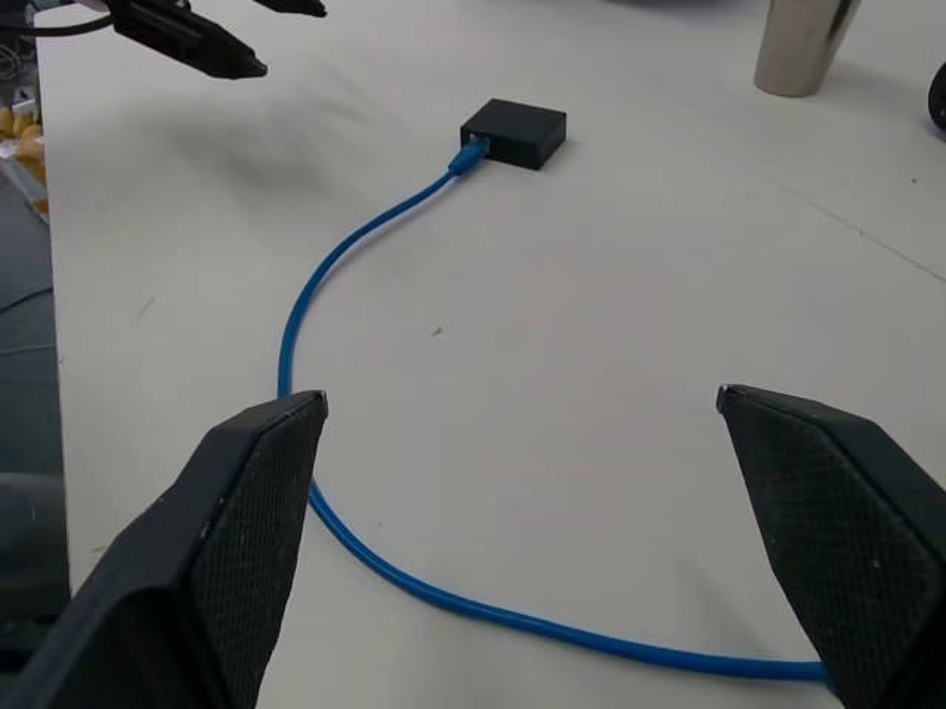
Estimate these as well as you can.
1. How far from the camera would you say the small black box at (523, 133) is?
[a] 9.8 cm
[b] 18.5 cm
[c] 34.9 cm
c
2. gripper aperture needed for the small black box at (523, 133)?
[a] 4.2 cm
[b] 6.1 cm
b
